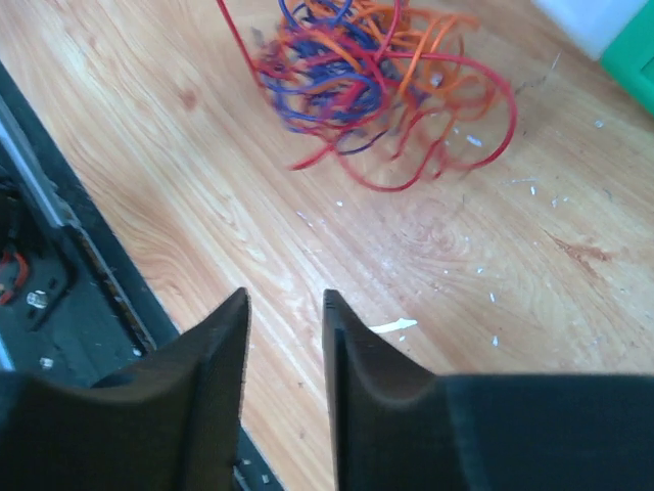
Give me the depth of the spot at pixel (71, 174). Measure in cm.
36.8 centimetres.
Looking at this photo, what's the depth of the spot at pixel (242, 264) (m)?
0.279 metres.
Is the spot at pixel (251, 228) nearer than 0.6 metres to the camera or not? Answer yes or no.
Yes.
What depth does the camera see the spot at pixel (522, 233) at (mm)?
215 millimetres.
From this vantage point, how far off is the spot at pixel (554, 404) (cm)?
3.3 centimetres.
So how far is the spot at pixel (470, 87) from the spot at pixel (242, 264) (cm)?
16.6 centimetres.
